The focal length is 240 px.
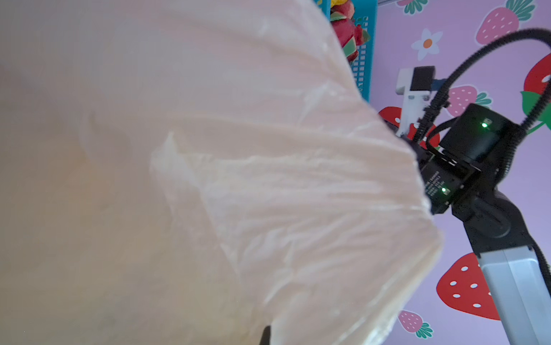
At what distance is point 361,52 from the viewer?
57.1 centimetres

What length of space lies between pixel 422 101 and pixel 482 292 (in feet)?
1.778

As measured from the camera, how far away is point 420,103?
35.2cm

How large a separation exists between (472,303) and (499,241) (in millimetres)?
460

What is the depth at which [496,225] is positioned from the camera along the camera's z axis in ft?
0.923

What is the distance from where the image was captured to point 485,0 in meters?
0.562

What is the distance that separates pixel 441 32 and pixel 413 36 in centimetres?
6.0

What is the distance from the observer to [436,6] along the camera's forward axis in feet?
2.001

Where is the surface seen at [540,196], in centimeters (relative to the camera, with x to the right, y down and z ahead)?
(57.5, 4.9, 51.5)

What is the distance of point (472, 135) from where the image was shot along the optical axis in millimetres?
306

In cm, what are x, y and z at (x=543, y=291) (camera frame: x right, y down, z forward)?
(29.8, 12.3, 25.3)

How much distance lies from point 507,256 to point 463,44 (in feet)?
1.656

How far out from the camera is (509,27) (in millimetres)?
542

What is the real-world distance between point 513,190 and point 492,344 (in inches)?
14.67

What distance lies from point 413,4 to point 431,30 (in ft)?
0.249

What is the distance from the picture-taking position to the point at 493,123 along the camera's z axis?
0.969 feet

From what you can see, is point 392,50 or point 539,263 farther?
point 392,50

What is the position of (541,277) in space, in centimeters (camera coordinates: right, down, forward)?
(29.7, 10.9, 25.5)

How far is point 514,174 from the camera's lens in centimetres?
53.8

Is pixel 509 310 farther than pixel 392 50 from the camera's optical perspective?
No
